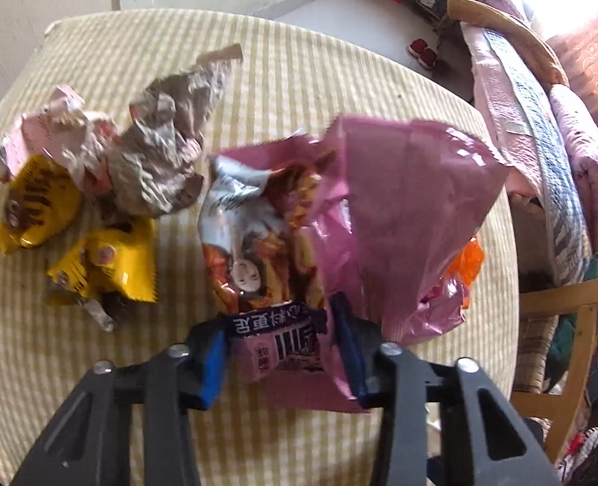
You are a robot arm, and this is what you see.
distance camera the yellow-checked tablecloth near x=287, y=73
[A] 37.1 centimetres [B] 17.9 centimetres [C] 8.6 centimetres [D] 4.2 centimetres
B
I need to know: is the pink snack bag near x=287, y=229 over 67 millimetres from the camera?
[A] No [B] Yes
B
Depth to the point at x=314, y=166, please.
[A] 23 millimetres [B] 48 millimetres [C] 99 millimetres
C
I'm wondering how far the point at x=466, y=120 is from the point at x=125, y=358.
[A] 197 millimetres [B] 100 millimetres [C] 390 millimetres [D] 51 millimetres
C
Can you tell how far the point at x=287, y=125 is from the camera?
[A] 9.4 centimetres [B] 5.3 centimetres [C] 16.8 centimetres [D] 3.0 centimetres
C
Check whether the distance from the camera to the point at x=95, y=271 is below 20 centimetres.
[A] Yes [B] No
A
